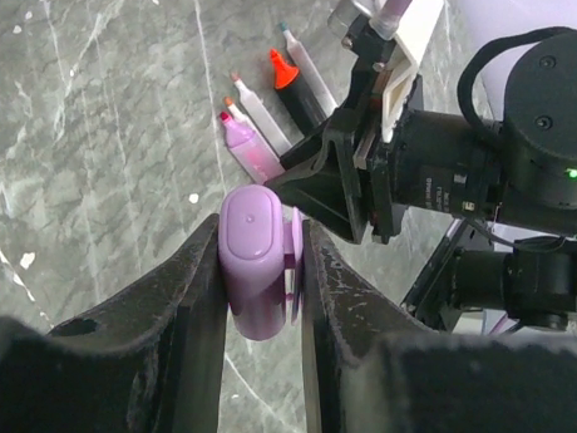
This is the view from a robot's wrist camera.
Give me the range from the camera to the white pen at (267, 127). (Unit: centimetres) Approximately 41.0 cm.
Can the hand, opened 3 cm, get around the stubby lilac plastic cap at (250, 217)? Yes.
